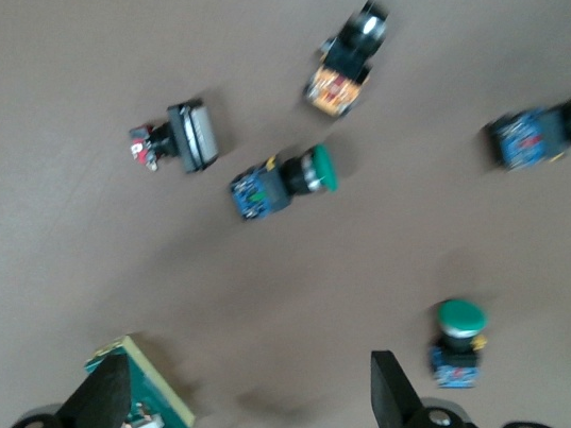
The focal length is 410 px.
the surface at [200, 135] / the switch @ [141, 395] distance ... 25 cm
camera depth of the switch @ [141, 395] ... 38 cm
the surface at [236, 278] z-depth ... 37 cm
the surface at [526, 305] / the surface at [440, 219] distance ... 12 cm
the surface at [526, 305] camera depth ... 37 cm
